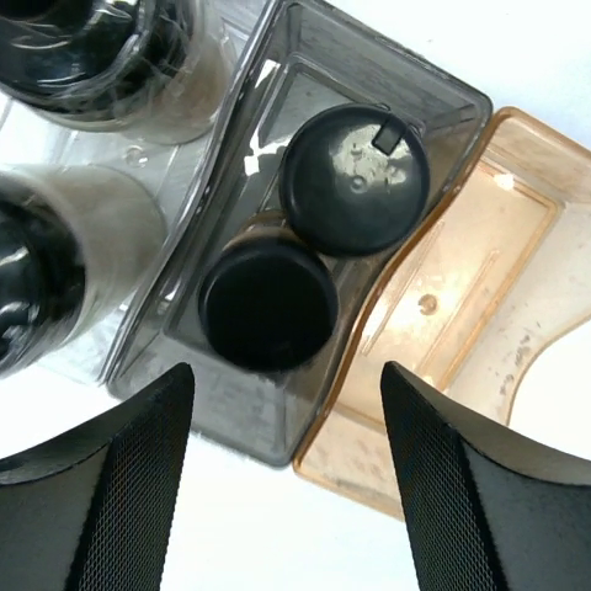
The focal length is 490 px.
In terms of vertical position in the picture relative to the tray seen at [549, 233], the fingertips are further down.
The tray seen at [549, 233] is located 0.163 m from the end effector's fingertips.
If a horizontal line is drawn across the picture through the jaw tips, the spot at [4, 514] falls below it.
